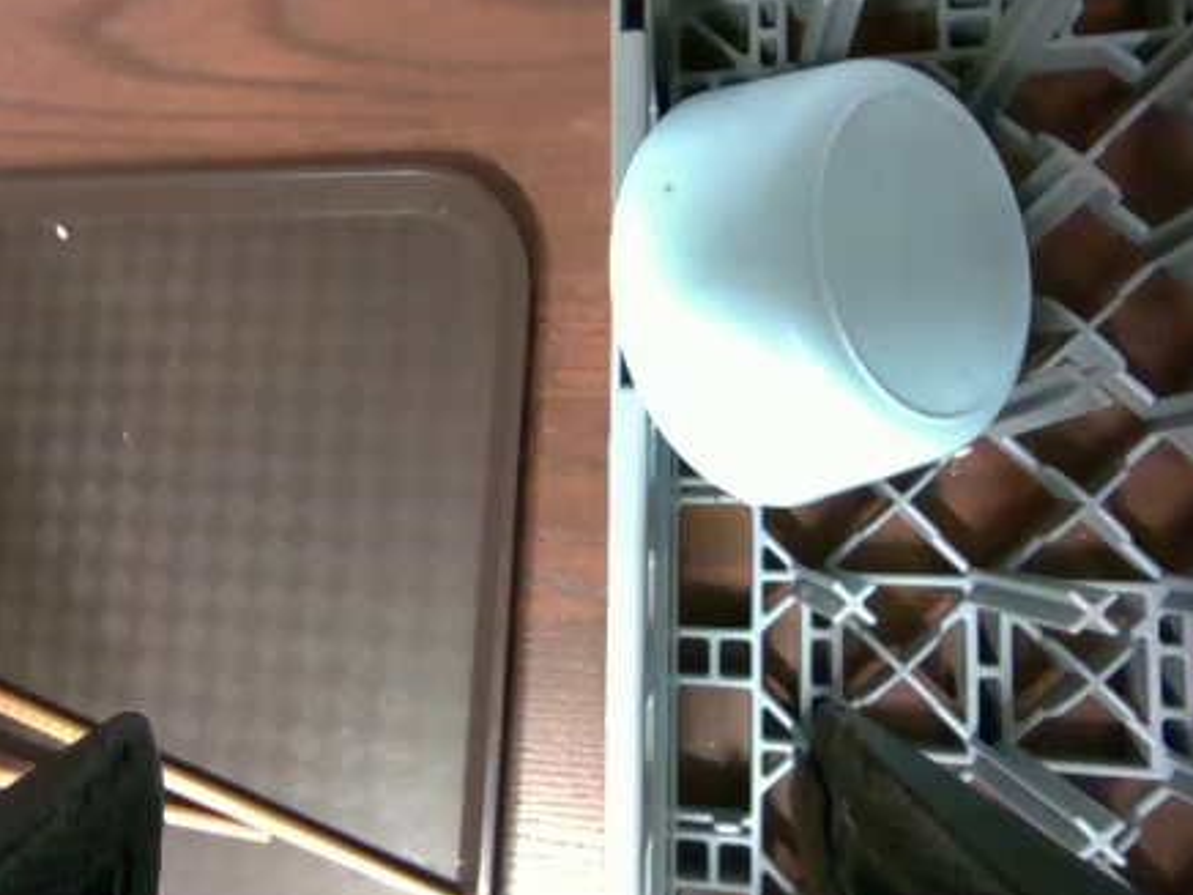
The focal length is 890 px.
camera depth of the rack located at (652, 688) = 0.24 metres
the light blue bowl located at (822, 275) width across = 0.11 metres
